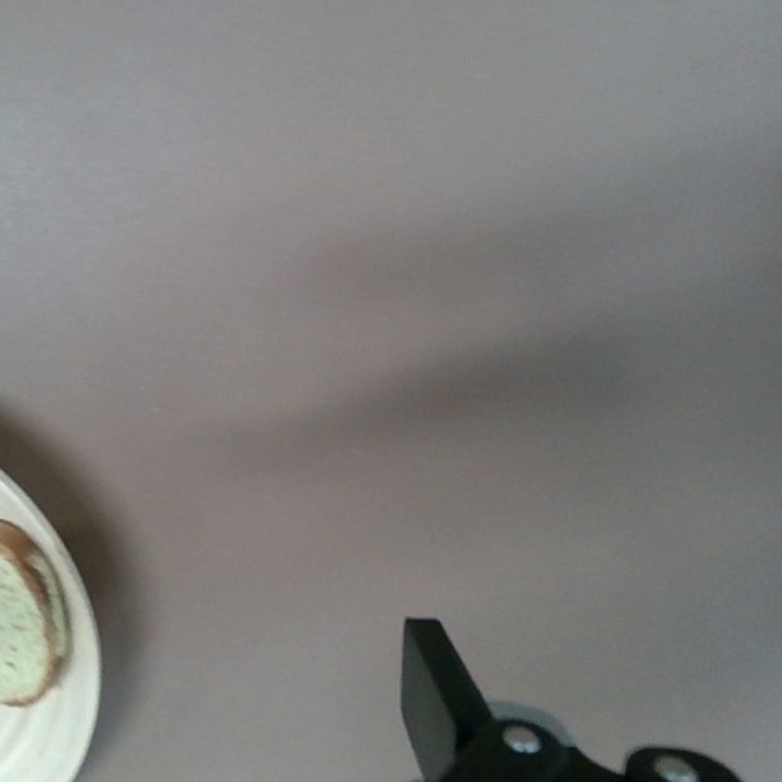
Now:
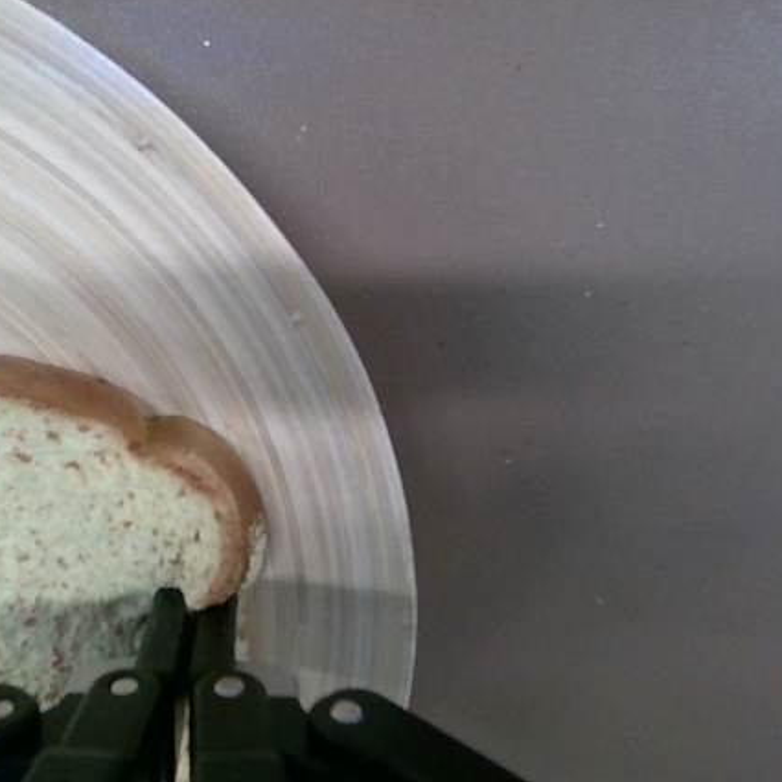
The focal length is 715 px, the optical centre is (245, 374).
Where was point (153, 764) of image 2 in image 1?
on the gripper
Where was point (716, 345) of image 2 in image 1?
[224, 419]
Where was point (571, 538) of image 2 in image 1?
[193, 527]
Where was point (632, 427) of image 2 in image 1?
[199, 467]
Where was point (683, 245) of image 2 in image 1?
[187, 378]
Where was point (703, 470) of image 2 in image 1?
[245, 479]
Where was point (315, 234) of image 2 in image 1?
[16, 416]
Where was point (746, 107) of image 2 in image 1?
[189, 311]
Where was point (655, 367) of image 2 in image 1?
[198, 436]
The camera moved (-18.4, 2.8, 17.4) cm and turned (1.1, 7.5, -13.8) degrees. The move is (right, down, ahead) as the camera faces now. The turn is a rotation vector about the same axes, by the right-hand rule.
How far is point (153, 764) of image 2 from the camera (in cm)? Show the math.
In image 1: it moves with the camera, so can't triangulate
Estimated depth ≈ 11.6 cm
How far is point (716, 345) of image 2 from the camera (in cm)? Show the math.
In image 1: (224, 419)
Lens distortion: small
With the camera's turn undone = (224, 419) rotated by (-1.1, -7.5, 13.8) degrees = (118, 416)
Parallax in x = 118 - 716 = -598 px
Pixels from centre = 118 - 245 = -127 px
Depth = (focal length * move right - pixels from centre * move ahead) / parallax = (715 * (-18.4) - (-127) * 17.4) / (-598) = (-13156 - (-2209.8)) / (-598) = -10946.2 / (-598) = 18.3 cm
